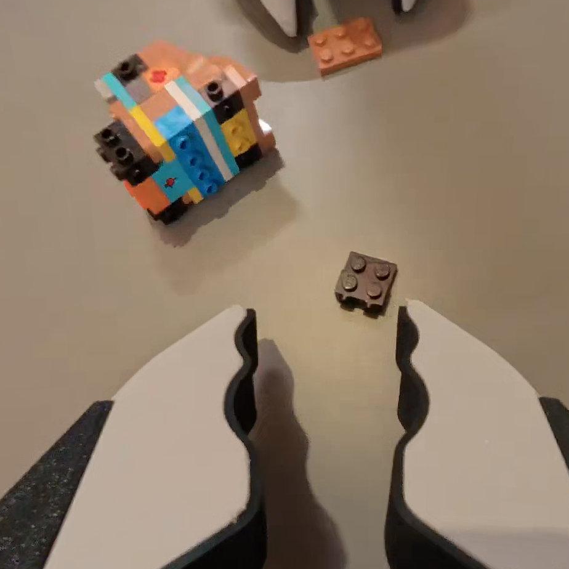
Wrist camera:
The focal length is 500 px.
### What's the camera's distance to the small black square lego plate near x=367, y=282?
About 15.6 centimetres from the camera.

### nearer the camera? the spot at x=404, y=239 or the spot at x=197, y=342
Closer: the spot at x=197, y=342

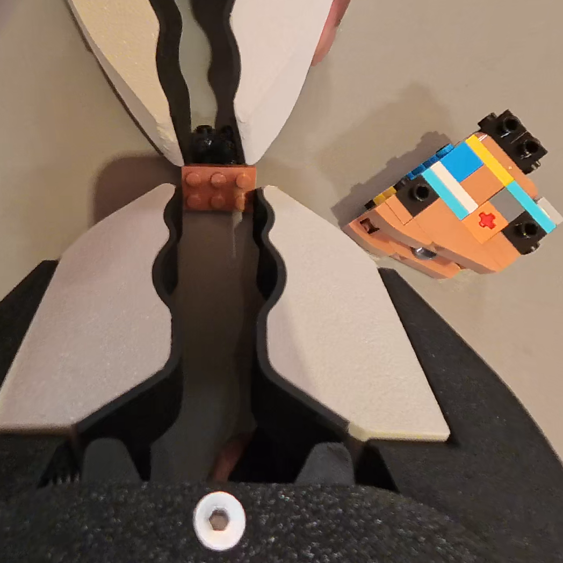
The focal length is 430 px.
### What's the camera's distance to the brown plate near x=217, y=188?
About 13.6 centimetres from the camera.

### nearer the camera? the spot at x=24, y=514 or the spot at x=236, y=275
Closer: the spot at x=24, y=514

